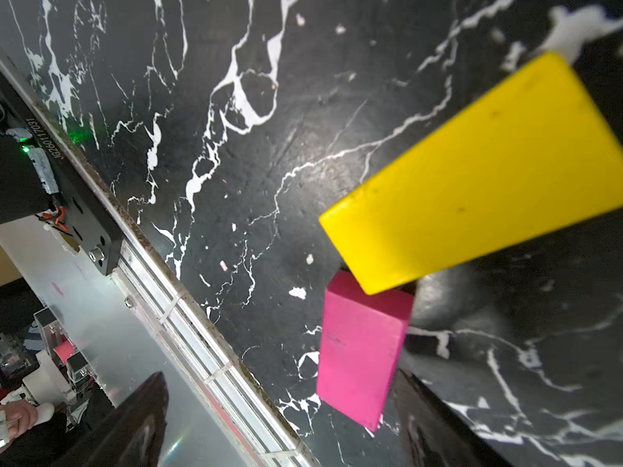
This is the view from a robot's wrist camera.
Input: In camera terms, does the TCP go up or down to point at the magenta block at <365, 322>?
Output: The answer is up.
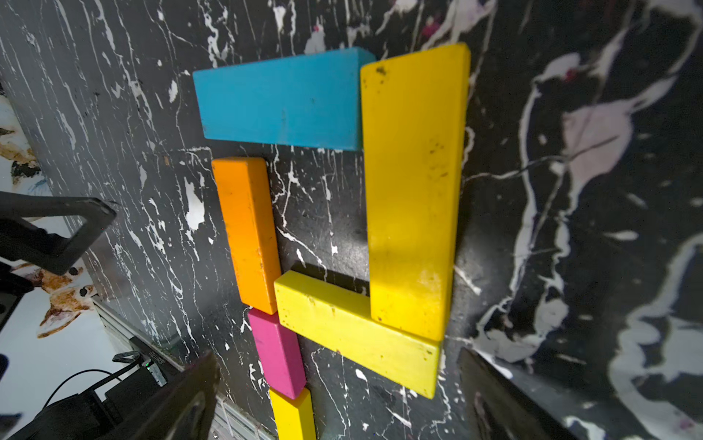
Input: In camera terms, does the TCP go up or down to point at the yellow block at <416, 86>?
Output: The answer is up.
